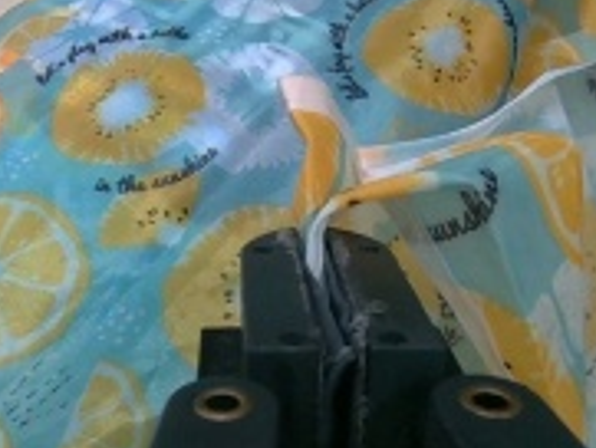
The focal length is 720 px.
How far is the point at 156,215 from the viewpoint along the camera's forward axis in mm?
183

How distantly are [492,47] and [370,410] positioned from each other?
169 mm

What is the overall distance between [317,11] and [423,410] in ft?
0.568

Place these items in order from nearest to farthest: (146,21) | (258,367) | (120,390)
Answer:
1. (258,367)
2. (120,390)
3. (146,21)

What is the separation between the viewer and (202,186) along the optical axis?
0.188m

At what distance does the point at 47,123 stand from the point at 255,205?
0.067m

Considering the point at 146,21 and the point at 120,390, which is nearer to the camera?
the point at 120,390

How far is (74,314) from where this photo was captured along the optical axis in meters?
0.169

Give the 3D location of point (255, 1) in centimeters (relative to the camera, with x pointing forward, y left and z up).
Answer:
(23.0, 1.4, 7.1)

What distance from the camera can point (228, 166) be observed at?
7.55 inches

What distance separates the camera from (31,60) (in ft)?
0.718

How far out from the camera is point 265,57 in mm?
214

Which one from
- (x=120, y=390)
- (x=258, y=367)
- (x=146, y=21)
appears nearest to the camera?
(x=258, y=367)

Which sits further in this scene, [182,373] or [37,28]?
[37,28]

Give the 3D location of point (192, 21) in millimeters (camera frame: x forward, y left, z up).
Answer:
(225, 34, 64)

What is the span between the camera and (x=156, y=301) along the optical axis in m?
0.171

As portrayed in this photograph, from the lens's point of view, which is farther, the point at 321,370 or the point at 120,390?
the point at 120,390

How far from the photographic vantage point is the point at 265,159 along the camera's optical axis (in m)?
0.194

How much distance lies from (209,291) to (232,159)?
0.130ft

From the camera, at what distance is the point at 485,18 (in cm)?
22.4

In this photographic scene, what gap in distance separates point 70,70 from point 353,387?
6.48 inches

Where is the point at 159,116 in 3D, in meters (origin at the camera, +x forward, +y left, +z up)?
(0.200, 0.039, 0.030)

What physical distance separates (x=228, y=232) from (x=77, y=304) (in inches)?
1.63
